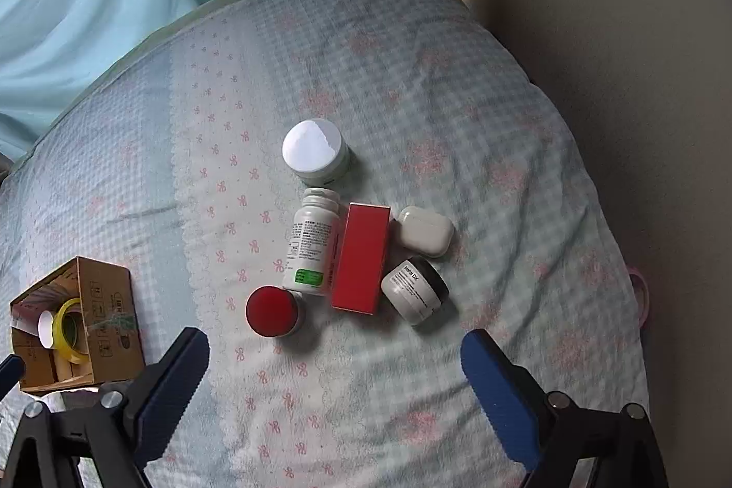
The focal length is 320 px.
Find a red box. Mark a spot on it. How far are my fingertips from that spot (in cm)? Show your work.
Where the fingertips would meet: at (334, 331), depth: about 12.9 cm
Red box: at (356, 288), depth: about 29.5 cm
Ahead = object depth - fingertip depth = 29.5 - 12.9 = 16.6 cm
Right of the fingertips: about 2.2 cm
Down from the fingertips: about 0.5 cm
Distance = sqrt(ahead^2 + right^2 + down^2) = sqrt(16.6^2 + 2.2^2 + 0.5^2) = 16.8 cm
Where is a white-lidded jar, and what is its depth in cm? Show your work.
Location: (316, 227)
Edge pixels: (305, 292), (323, 188)
Span in pixels = sqrt((323 - 305)^2 + (292 - 188)^2) = 106 px
True span: about 10.6 cm
Depth = focal length * true span / span in pixels = 320 * 10.6 / 106 = 32.0 cm
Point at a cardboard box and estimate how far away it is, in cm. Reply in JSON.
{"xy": [100, 286], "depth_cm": 34.2}
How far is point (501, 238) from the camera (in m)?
0.297
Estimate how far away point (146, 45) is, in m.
0.536
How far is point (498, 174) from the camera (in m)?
0.311
